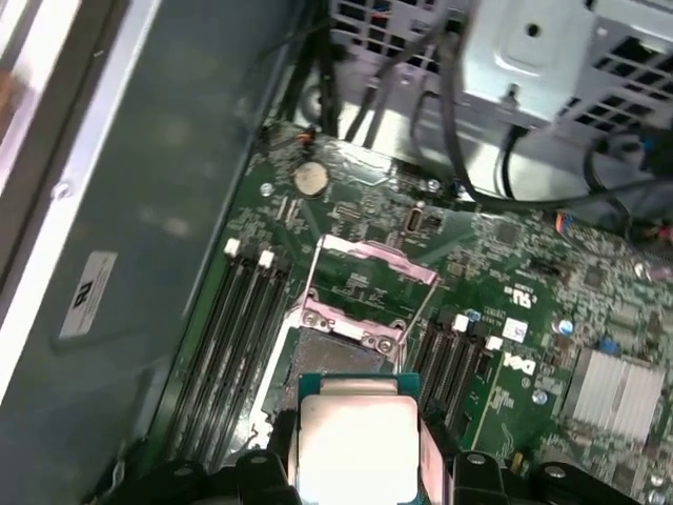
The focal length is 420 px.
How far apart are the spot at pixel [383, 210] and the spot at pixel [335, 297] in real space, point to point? 60 mm
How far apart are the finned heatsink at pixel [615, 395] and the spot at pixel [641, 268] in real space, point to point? 78 mm
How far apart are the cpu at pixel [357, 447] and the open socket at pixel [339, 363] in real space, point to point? 97 mm
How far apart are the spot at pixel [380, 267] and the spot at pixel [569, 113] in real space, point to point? 152 mm
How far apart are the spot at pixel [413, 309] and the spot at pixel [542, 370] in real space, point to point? 85 mm
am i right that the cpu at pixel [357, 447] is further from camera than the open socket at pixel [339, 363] no
